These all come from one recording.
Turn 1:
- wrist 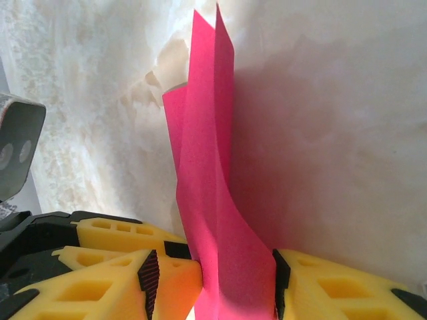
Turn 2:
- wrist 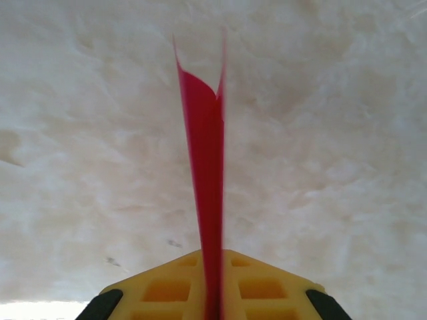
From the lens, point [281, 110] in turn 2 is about 10.6 in away.
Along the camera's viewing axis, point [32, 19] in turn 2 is 8.1 in out.
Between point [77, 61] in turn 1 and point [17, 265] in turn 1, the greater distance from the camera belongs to point [77, 61] in turn 1.
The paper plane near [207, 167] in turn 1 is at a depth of 4.2 in.
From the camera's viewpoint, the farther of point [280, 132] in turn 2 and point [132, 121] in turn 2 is point [280, 132] in turn 2.
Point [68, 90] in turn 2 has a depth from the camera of 8.4 in.
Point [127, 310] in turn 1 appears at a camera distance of 2.6 in.
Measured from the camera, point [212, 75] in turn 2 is 9.8 in away.
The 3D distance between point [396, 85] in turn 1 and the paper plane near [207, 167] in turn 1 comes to 2.7 in.
